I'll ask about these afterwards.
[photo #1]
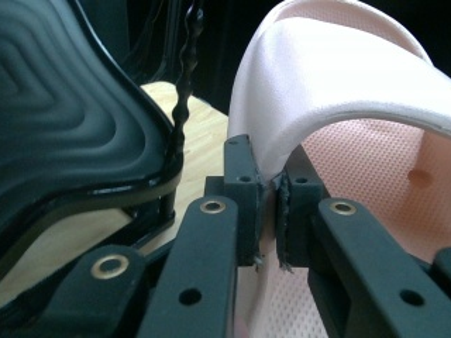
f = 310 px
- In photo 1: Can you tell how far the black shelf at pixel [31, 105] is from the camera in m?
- 0.266 m.
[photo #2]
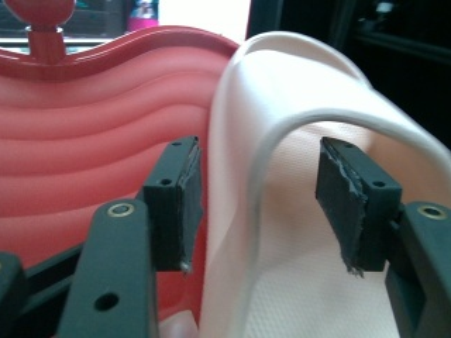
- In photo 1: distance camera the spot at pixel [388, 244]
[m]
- 0.063 m.
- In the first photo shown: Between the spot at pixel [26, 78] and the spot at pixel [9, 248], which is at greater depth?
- The spot at pixel [26, 78].
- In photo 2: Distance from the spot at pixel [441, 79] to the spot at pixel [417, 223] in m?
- 1.010 m.
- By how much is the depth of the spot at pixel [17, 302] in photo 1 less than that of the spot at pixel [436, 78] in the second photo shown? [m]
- 0.596 m.
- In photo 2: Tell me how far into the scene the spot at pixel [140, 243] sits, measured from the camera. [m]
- 0.066 m.
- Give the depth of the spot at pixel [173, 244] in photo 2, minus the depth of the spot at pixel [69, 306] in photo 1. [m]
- 0.033 m.
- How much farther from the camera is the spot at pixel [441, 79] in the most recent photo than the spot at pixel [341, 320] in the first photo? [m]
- 0.781 m.
